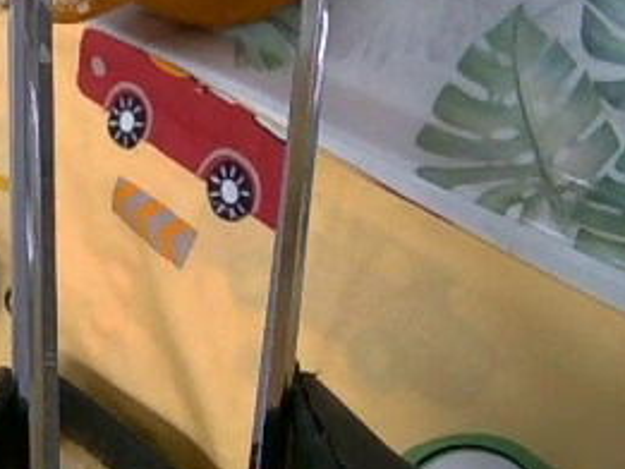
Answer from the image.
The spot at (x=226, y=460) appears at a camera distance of 301 mm.
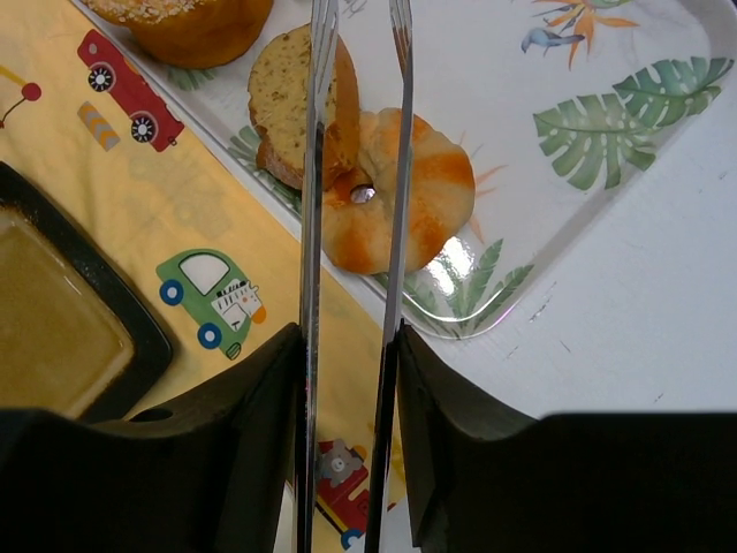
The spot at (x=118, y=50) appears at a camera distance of 331 mm.
